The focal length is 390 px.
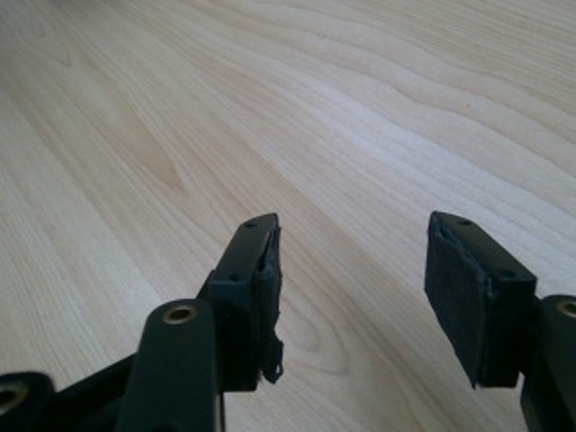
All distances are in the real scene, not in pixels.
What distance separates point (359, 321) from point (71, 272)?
0.459ft

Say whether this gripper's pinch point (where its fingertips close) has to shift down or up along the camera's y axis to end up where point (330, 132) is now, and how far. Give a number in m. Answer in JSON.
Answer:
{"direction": "up", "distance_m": 0.047}

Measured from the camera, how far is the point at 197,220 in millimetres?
188

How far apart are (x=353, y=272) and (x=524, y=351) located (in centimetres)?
9.0

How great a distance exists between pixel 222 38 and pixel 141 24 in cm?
6.8

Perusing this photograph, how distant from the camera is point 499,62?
177 mm

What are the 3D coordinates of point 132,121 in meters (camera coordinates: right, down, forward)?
(-0.088, -0.054, 0.229)

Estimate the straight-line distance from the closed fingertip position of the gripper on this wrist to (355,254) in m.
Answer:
0.05

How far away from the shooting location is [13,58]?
0.29 metres

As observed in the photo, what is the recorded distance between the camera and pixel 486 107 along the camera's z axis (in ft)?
0.55

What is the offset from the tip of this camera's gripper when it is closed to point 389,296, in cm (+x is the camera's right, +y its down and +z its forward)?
(2.1, 2.4, 3.6)

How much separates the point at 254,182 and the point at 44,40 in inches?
8.52

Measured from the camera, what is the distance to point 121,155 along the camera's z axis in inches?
8.65

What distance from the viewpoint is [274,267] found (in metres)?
0.09

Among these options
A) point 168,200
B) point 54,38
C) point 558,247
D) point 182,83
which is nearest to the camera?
point 558,247

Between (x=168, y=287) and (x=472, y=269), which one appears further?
(x=168, y=287)

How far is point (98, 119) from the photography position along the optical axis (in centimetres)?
23.8

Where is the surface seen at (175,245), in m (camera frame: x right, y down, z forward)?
(-0.051, 0.014, 0.185)

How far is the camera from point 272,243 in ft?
0.31

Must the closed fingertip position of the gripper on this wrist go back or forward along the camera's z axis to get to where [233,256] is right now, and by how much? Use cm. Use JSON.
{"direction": "back", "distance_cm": 2.9}

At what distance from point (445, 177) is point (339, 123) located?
5.7 centimetres

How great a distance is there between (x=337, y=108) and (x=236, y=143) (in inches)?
2.10

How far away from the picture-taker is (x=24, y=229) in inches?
8.53

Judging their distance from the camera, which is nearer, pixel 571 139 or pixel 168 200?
pixel 571 139

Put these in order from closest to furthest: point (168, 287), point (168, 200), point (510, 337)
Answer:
point (510, 337)
point (168, 287)
point (168, 200)

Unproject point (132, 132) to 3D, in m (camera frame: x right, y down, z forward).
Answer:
(-0.086, -0.047, 0.226)

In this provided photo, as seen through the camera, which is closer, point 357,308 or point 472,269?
point 472,269
